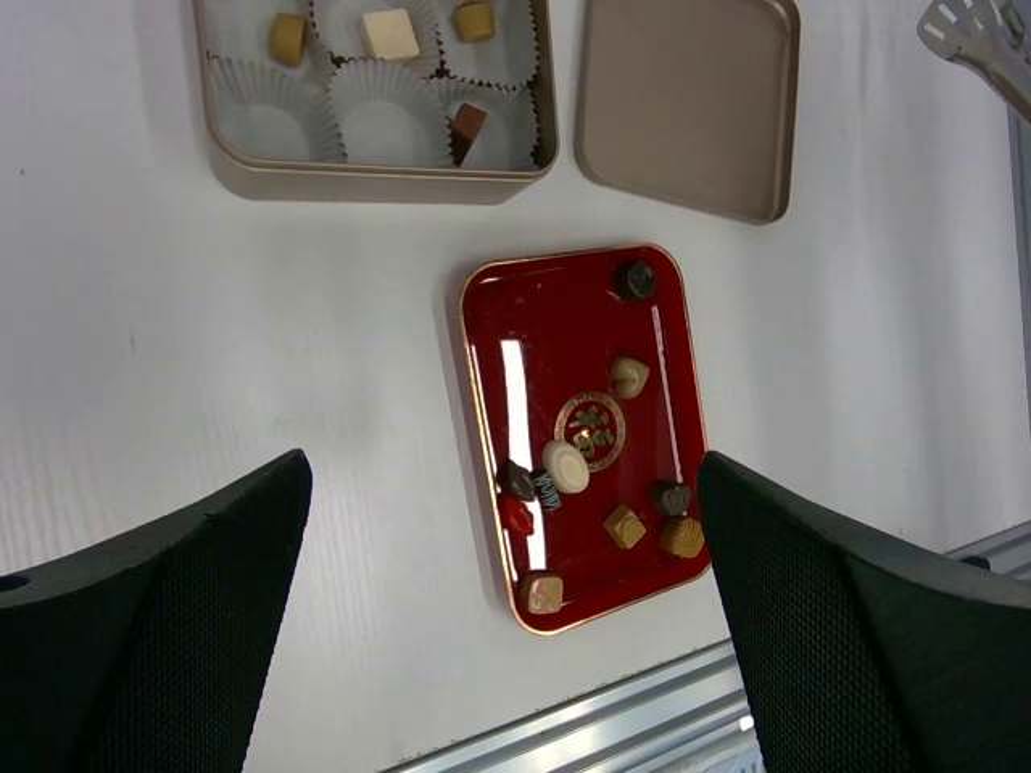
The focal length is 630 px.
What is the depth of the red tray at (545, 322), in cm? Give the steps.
Real size ≈ 24.1 cm
Edges: (564, 255), (620, 606)
Size in the image = √((620 - 564)² + (606 - 255)²) = 355 px
Depth = focal length × real size / size in the image = 630 × 24.1 / 355 = 42.8 cm
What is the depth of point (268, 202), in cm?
35.0
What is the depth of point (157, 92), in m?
0.327
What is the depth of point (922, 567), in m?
0.080
